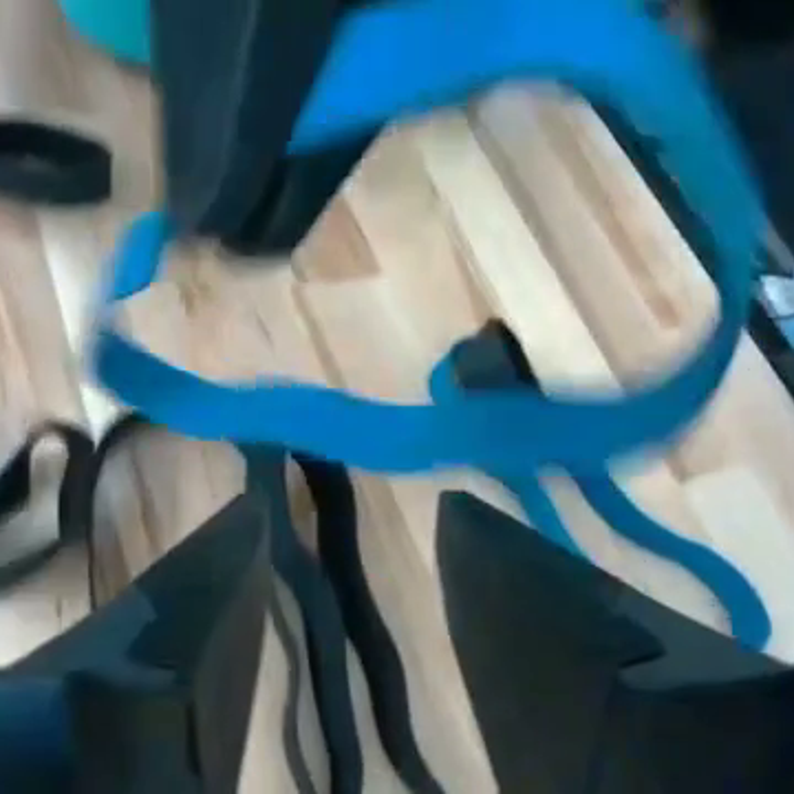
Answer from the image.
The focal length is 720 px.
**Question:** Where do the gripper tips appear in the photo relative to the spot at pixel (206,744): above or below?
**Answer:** Above

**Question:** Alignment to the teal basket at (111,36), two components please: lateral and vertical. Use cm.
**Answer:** 9.1cm left; 10.0cm up

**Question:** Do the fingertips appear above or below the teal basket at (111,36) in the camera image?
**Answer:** Below

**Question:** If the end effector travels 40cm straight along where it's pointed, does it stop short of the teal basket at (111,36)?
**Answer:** No

